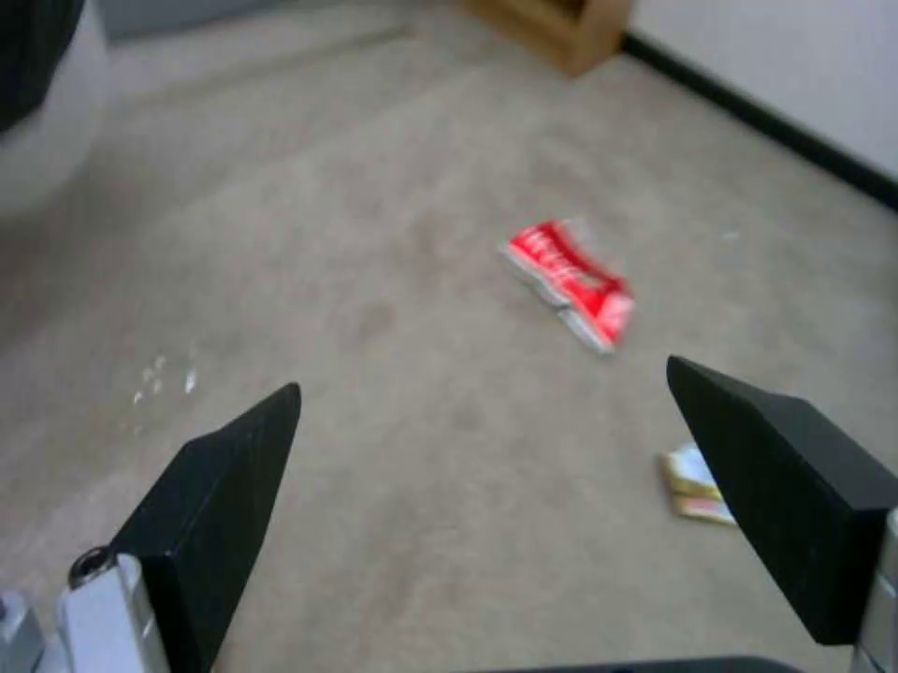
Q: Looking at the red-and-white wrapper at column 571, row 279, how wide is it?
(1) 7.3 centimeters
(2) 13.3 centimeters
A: 1
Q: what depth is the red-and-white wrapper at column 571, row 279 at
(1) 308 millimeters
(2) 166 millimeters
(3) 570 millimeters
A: 3
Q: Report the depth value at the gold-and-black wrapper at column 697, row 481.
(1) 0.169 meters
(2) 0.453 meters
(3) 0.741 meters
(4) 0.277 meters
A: 2
